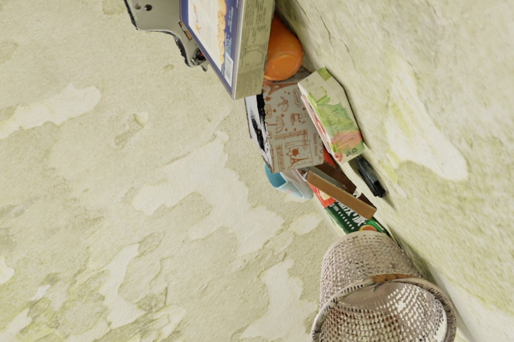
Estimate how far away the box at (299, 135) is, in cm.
85.8
